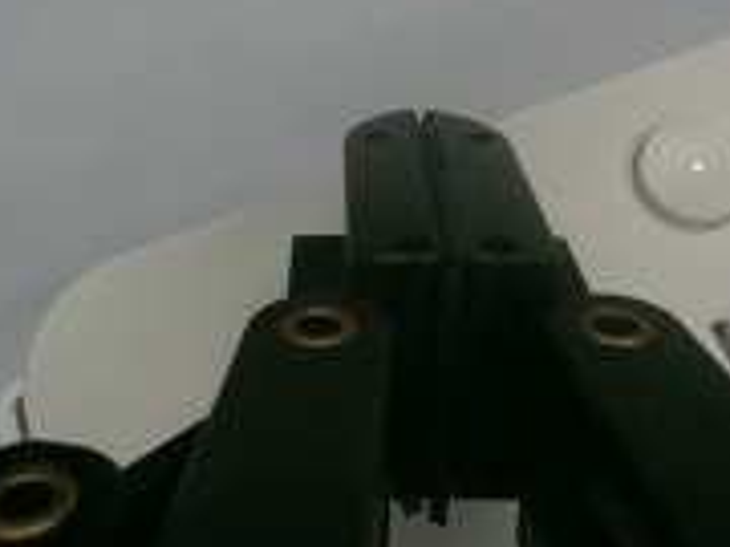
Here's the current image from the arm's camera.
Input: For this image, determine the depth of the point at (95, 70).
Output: Its depth is about 15.8 cm.
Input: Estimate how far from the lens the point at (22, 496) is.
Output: Approximately 6.2 cm.
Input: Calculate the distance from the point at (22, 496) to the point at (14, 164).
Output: Around 10.4 cm, point to point.
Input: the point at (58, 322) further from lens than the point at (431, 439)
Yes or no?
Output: Yes.
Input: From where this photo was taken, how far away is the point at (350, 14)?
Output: Its depth is about 16.0 cm.
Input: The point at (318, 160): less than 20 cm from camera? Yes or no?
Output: Yes.
